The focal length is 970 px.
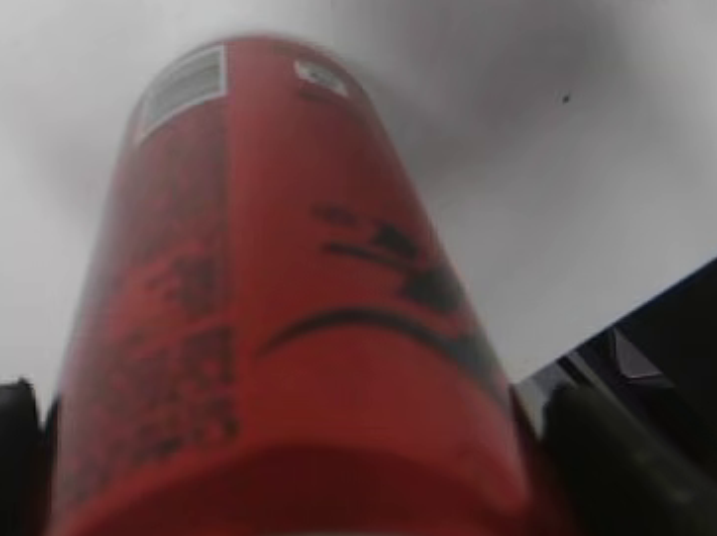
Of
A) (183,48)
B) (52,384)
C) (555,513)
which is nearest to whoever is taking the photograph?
(555,513)

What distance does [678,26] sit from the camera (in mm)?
209

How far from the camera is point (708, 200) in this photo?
23.1 cm

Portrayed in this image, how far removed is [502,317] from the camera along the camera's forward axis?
0.776 feet

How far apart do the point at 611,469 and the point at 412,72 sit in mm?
120

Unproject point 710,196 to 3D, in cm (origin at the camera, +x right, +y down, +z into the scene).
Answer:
(8.0, -1.7, 23.0)

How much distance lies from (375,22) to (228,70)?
0.137 feet

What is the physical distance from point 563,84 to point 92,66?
100 millimetres

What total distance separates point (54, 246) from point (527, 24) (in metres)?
0.11

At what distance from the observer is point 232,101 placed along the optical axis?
0.15 m

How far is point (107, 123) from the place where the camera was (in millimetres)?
196

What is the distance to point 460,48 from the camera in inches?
8.02

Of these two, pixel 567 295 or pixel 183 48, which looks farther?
pixel 567 295

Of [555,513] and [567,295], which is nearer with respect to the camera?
[555,513]

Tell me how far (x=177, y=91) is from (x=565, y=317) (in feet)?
0.38

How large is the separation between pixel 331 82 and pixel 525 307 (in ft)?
0.28

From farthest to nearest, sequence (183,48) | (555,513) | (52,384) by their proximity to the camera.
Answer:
(52,384)
(183,48)
(555,513)

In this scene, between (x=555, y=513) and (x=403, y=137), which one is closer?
(x=555, y=513)

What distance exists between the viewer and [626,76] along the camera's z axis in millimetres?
213

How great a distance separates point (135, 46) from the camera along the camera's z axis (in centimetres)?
19.0

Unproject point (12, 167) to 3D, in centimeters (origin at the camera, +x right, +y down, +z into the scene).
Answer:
(-7.2, -2.1, 19.7)

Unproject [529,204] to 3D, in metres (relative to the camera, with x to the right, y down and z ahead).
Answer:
(0.039, -0.015, 0.224)

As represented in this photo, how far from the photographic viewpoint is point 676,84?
8.49 inches
